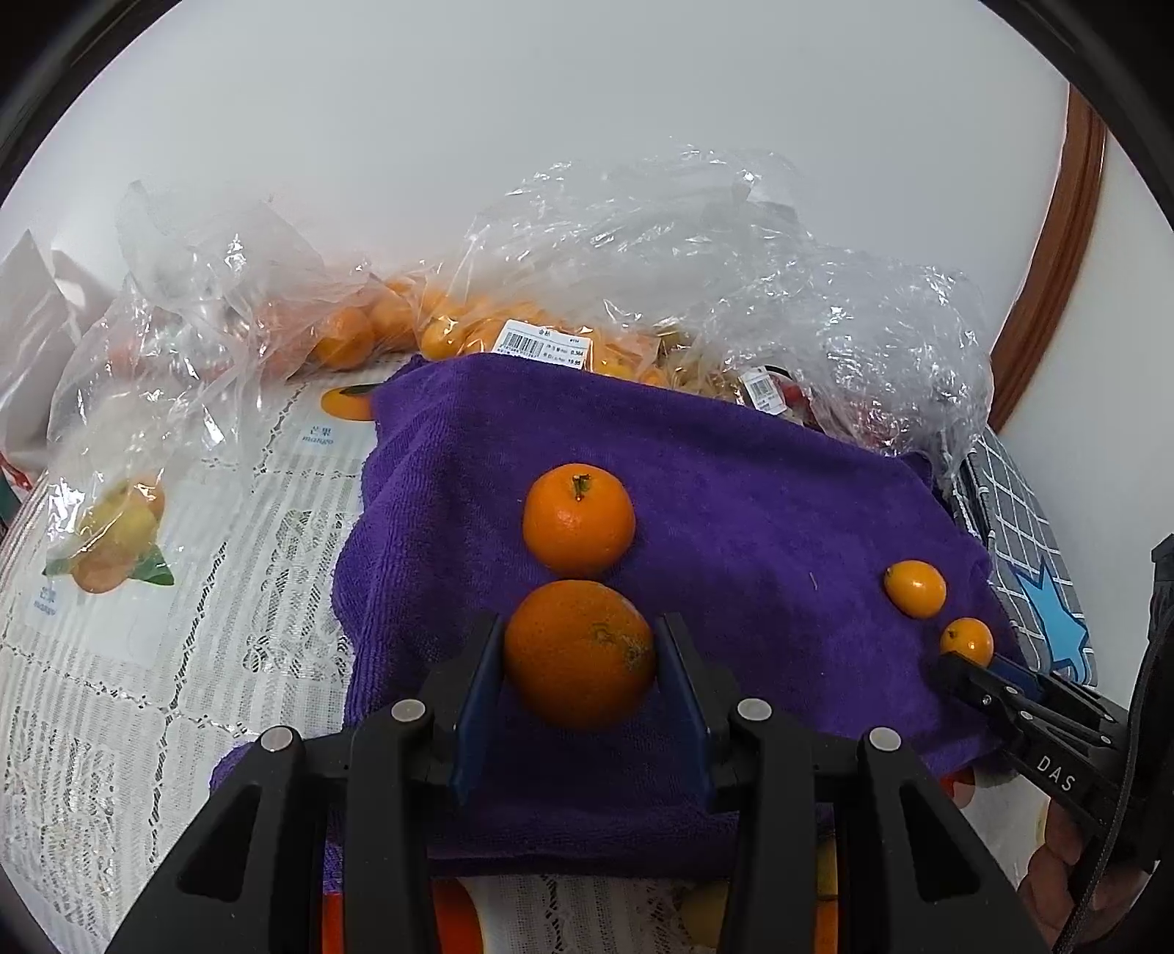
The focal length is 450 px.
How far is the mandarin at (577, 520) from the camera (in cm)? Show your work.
True size ≈ 4.1 cm
Edges: (522, 515), (634, 527)
Size in the image = √((634 − 522)² + (527 − 515)²) = 113 px
Depth = focal length × true size ÷ size in the image = 450 × 4.1 ÷ 113 = 16.3 cm
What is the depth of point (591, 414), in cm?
23.0
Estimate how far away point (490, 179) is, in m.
0.26
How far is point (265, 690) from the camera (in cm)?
10.9
